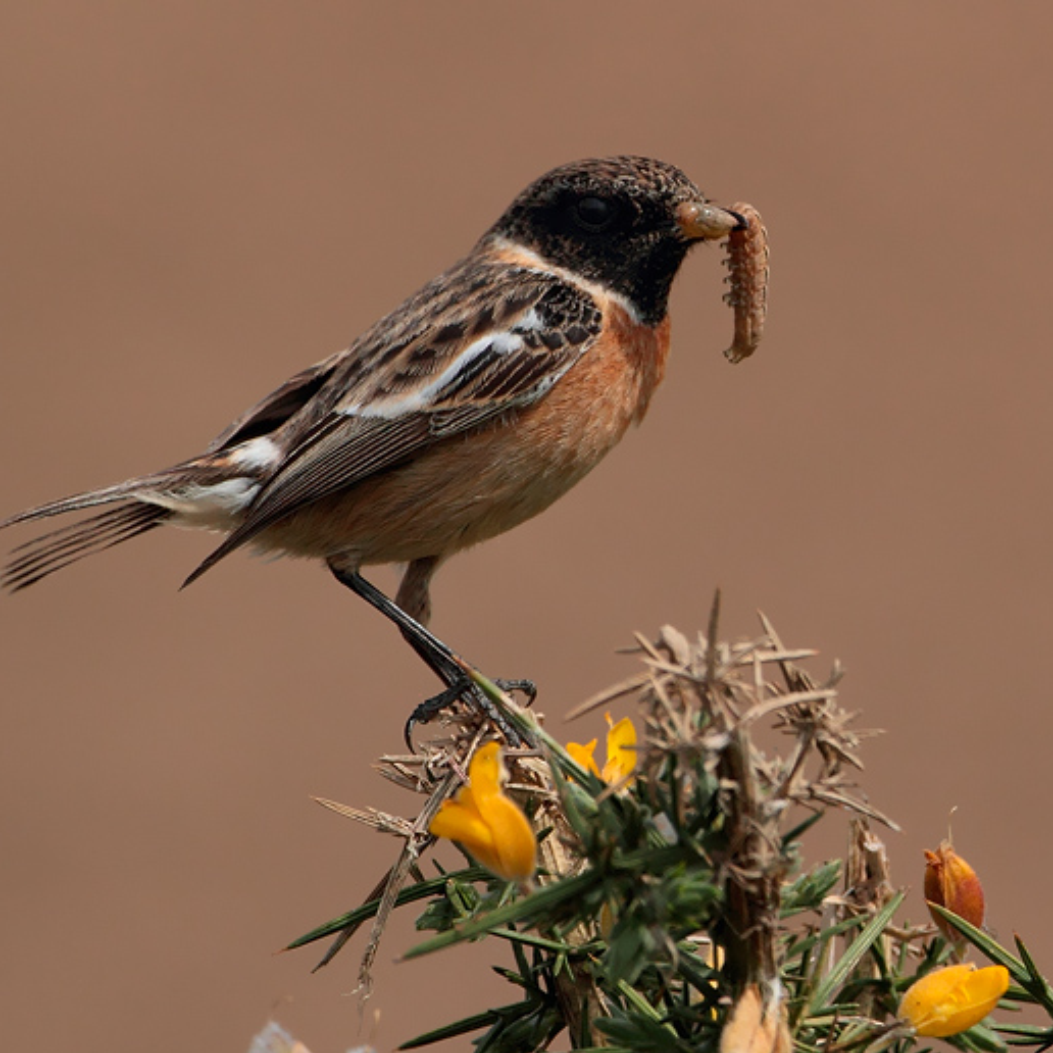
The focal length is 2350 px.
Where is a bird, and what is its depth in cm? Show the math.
Location: (439, 403)
Edges: (5, 586), (739, 213)
Size in the image = sqrt((739 - 5)**2 + (586 - 213)**2) = 823 px
Actual size ~ 12.2 cm
Depth = focal length * actual size / size in the image = 2350 * 12.2 / 823 = 34.8 cm
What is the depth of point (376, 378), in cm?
34.9
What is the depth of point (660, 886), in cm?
18.7
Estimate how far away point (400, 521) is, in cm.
34.4
